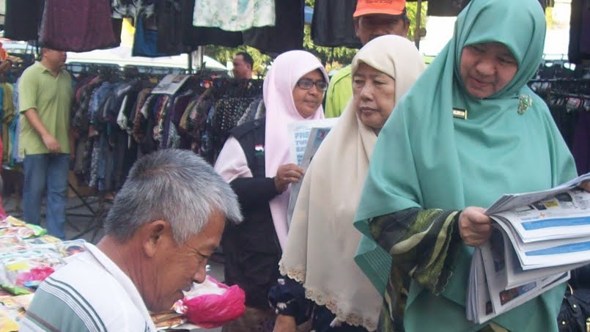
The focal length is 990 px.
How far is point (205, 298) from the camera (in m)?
3.201
